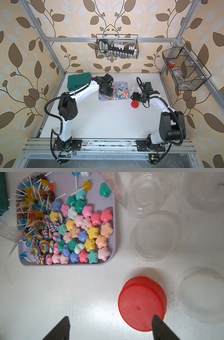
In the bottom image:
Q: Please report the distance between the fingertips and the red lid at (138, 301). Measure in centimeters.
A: 6.6 cm
